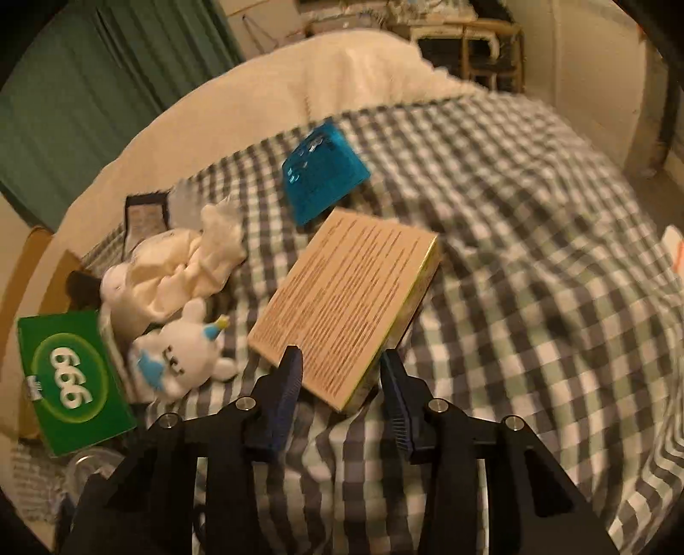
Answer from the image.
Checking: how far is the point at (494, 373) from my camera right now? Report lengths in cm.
Estimated at 10.1 centimeters.
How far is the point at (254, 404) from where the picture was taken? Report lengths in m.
Somewhere near 0.077 meters.
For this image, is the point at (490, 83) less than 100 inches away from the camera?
yes
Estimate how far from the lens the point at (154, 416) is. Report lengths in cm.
Estimated at 14.6 centimeters.
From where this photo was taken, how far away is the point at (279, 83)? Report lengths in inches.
Looks like 12.5 inches.
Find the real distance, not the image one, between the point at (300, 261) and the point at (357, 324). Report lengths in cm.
Just about 5.6 centimeters.
